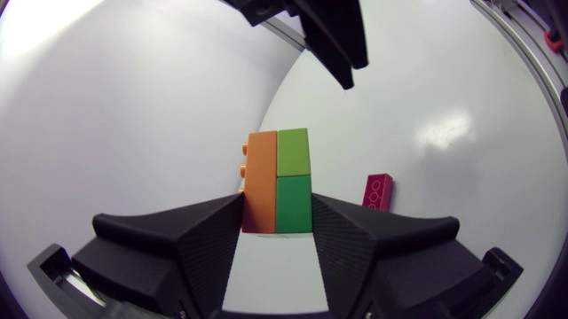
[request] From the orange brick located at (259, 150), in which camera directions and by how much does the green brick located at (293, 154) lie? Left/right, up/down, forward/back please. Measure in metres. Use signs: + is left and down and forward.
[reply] (-0.019, 0.002, -0.005)
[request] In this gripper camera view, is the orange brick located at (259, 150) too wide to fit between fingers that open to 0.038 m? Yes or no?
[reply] No.
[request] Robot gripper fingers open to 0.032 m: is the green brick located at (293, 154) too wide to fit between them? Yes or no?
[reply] No.
